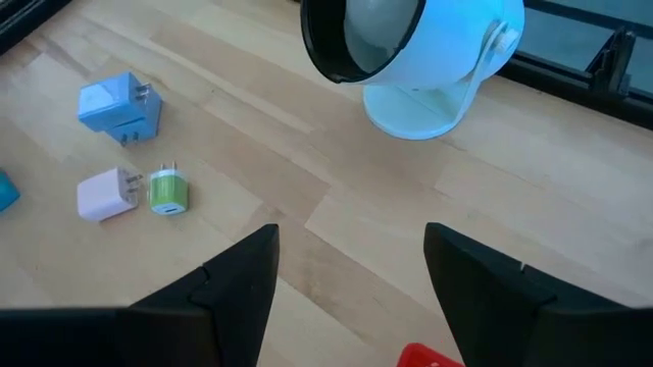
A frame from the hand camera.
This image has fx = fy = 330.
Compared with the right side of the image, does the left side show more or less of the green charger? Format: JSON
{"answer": "more"}
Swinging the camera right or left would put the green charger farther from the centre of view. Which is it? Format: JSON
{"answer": "right"}
